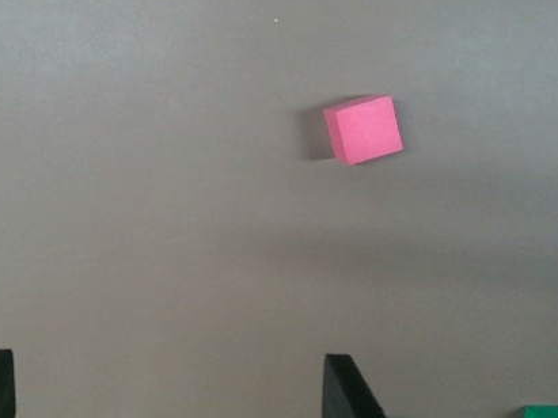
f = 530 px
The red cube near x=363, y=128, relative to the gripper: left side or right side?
right
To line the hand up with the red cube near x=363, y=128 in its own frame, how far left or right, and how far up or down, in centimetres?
right by 17.8 cm, then up by 8.7 cm
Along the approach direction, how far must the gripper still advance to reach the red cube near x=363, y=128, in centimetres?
39.7 cm
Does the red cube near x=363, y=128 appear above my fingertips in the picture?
yes
